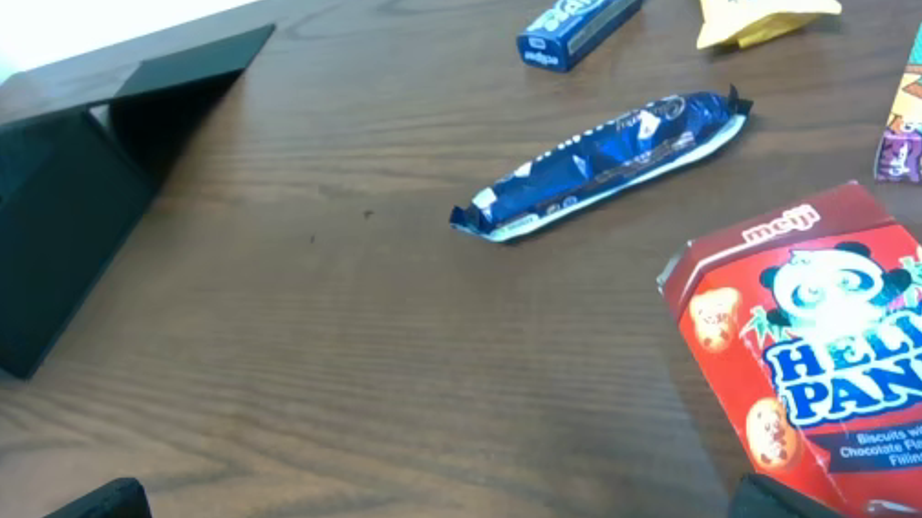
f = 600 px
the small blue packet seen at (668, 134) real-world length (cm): 14.7
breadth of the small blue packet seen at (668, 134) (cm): 3.3
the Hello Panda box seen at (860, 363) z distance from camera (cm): 16.4
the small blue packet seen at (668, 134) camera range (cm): 27.4
